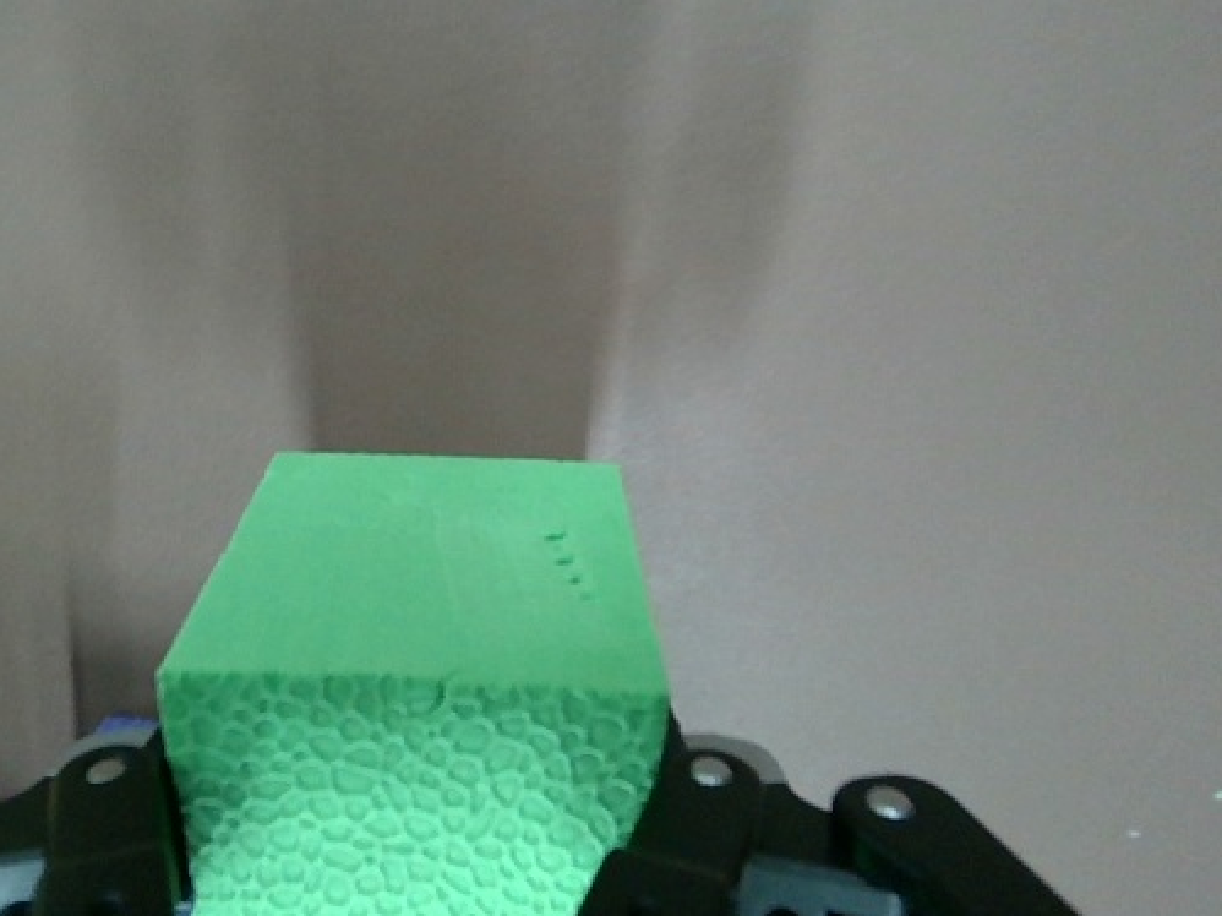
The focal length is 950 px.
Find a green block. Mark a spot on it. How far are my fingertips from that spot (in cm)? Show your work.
Where the fingertips would meet: pixel (433, 717), depth ≈ 16.4 cm
Green block: pixel (417, 696), depth ≈ 10.9 cm
Forward = object depth - fingertip depth = 10.9 - 16.4 = -5.5 cm
Right of the fingertips ≈ 0.2 cm
Down from the fingertips ≈ -2.3 cm
Straight-line distance = √(forward² + right² + down²) = √((-5.5)² + 0.2² + (-2.3)²) = 6.0 cm
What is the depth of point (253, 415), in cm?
21.5
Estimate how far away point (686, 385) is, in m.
0.207
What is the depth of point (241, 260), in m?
0.205
